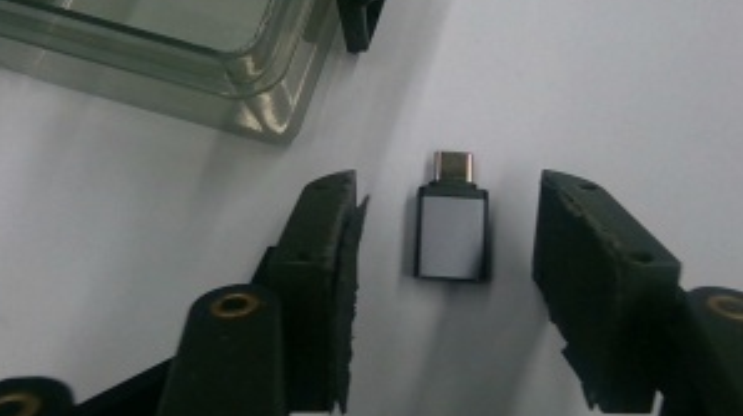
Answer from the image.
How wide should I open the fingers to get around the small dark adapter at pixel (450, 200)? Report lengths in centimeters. My estimate is 1.4 centimeters.
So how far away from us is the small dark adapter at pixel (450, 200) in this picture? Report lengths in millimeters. Roughly 111 millimeters from the viewpoint.
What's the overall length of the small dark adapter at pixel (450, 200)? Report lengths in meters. Best guess, 0.028 meters.
